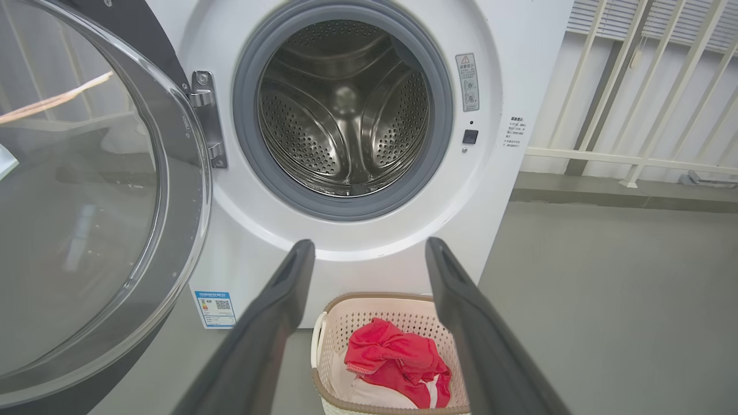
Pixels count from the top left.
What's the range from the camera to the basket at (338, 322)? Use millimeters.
545 millimeters
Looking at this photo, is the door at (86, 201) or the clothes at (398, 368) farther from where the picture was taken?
the clothes
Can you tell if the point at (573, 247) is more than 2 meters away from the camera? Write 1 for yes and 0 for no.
0
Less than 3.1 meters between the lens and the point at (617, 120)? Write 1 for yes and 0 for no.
1
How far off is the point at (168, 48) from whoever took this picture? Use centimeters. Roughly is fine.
29 centimeters
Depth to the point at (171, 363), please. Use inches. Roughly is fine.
21 inches
